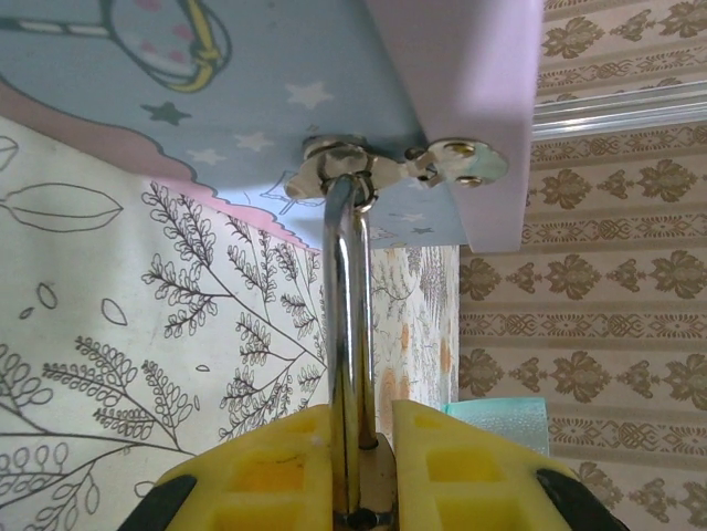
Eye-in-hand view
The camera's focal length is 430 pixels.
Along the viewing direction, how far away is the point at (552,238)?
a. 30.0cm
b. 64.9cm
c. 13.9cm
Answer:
b
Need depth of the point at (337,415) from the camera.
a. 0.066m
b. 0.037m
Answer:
a
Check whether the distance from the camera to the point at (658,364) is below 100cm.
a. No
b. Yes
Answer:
b
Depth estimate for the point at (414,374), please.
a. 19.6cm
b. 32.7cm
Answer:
b
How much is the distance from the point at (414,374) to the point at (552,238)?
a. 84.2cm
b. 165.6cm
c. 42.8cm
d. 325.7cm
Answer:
c
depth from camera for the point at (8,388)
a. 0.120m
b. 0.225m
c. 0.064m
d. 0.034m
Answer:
c
